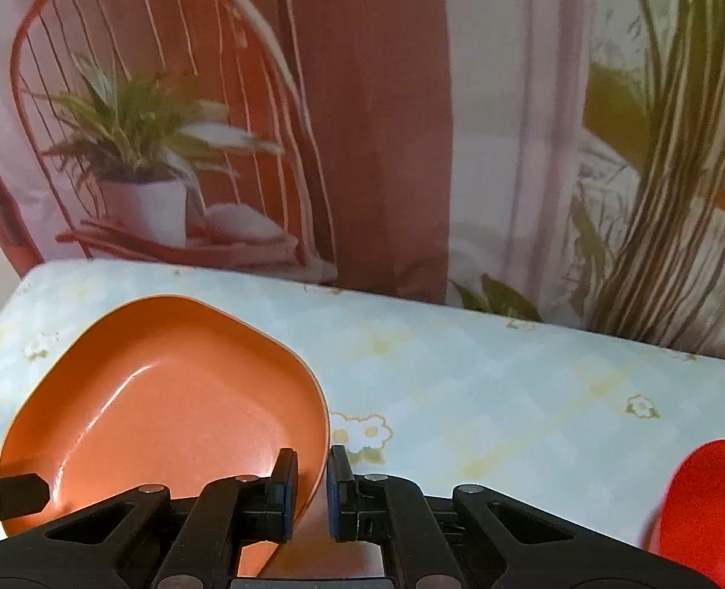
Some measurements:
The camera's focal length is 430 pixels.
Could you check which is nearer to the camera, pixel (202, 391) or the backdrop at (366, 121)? pixel (202, 391)
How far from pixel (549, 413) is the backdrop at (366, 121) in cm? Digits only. 24.3
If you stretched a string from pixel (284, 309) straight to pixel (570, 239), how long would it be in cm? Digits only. 23.6
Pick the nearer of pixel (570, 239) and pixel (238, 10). pixel (238, 10)
